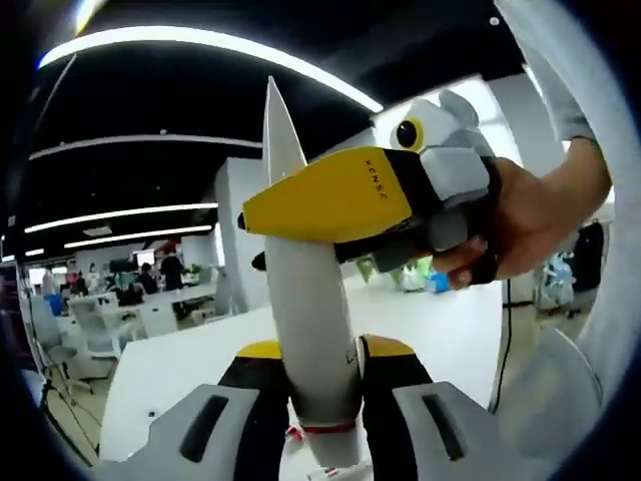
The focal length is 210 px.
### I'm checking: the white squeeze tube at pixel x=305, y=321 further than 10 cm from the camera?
nope

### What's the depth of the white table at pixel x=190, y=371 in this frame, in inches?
18.1 in

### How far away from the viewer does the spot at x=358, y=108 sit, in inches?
101.4 in

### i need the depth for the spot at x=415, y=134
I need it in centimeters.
13.2 cm

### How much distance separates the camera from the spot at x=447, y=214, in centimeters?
8.1 cm

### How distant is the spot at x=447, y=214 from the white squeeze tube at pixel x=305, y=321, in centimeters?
7.2 cm

